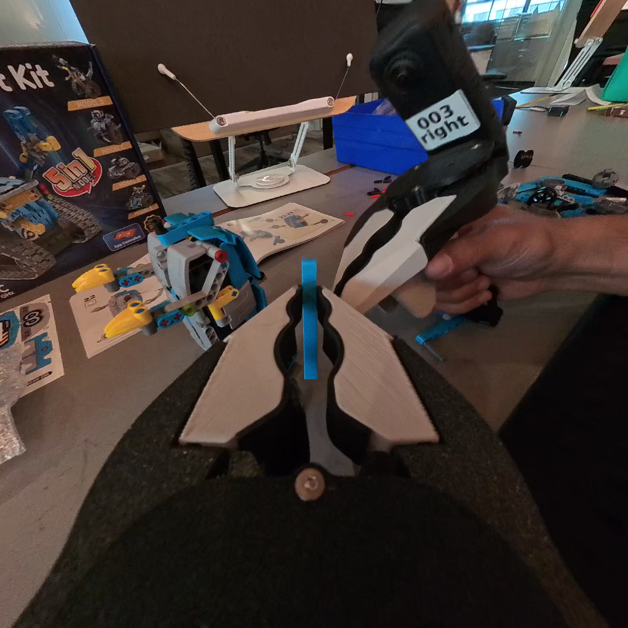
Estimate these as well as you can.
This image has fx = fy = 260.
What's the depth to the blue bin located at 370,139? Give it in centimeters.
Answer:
55.3
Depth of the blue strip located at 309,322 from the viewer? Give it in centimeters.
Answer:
15.0
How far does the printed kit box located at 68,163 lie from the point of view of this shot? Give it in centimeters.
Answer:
31.9
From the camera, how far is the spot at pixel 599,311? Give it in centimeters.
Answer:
23.4
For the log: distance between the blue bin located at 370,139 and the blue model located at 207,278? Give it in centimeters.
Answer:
54.4
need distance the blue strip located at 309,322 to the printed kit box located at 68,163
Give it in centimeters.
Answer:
38.8
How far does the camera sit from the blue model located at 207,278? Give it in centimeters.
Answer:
17.5
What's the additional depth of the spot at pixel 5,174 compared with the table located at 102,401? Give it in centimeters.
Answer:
6.4
